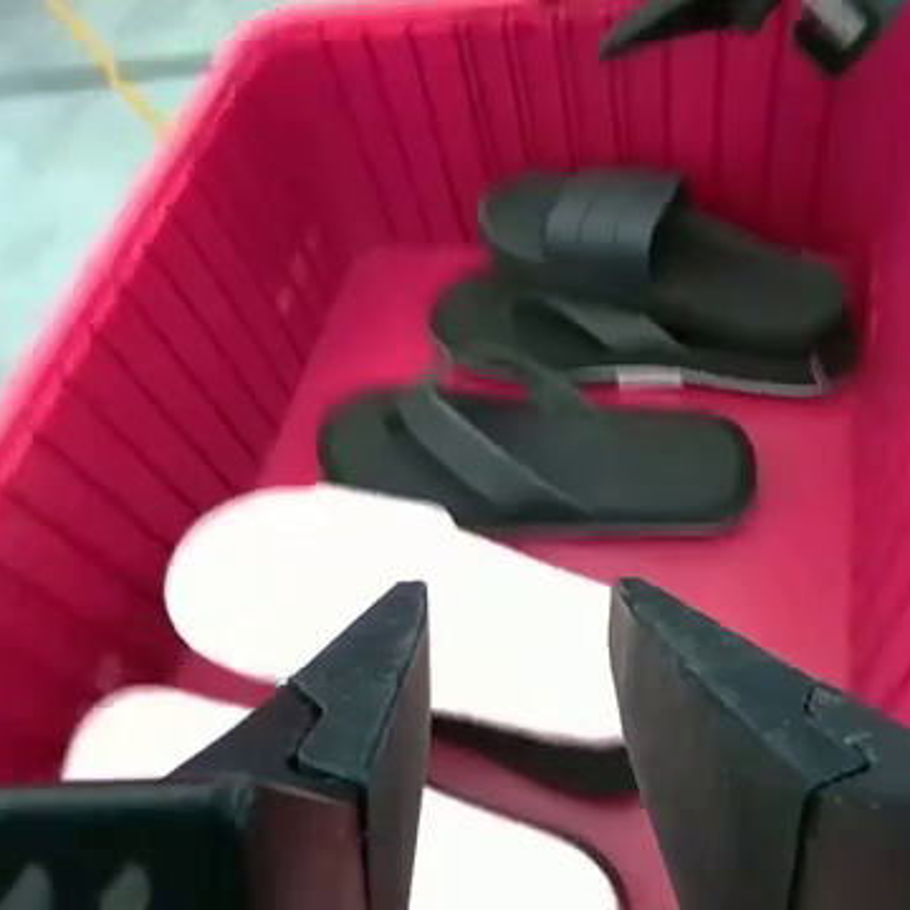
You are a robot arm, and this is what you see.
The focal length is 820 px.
(1) Camera-to-black flip-flop seen at (597, 236) range (millimeters)?
Solution: roughly 508 millimetres
(2) What vertical correction in the tool frame aligns the tool tip with the black flip-flop seen at (597, 236) (millimeters)?
Solution: up 14 millimetres
(3) Tell me if the black flip-flop seen at (597, 236) is further right than the fingers. Write 1 for yes and 0 for no.
Solution: 1
